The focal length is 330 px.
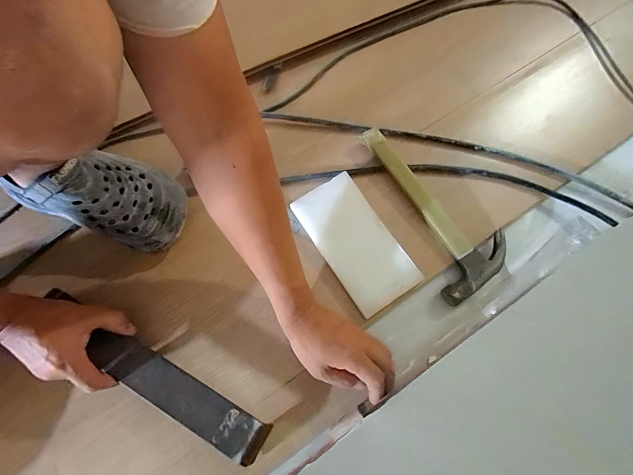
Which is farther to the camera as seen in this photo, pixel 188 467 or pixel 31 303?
pixel 188 467

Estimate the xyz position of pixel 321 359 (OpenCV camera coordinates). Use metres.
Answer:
(0.005, 0.142, 0.382)

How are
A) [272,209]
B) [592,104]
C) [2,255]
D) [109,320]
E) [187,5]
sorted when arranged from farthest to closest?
[592,104]
[2,255]
[109,320]
[272,209]
[187,5]

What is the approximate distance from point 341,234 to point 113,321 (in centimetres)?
32.0

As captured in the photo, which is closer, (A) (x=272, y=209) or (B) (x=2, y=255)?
(A) (x=272, y=209)

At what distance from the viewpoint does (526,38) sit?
0.588 metres

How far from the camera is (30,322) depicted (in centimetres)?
36.2

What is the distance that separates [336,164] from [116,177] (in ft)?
1.073

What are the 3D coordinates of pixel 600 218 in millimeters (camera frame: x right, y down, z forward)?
(417, -28, 479)

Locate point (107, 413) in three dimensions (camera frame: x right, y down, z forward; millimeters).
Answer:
(-271, 228, 423)

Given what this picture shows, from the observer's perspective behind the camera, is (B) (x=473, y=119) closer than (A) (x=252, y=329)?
No

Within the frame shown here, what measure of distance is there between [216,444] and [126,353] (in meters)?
0.159

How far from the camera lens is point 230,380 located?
44.3 cm

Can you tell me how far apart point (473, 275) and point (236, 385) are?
359 millimetres

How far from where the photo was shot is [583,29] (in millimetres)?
587

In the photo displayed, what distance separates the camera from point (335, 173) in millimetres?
510

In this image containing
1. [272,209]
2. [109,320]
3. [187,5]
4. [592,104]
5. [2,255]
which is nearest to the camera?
[187,5]

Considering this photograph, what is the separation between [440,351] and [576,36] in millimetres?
608

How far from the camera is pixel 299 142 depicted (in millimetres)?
553

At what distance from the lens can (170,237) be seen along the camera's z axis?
0.455 meters

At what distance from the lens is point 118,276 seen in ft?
1.557

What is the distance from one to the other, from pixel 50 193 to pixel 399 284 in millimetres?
475

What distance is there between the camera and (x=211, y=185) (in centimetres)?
32.6
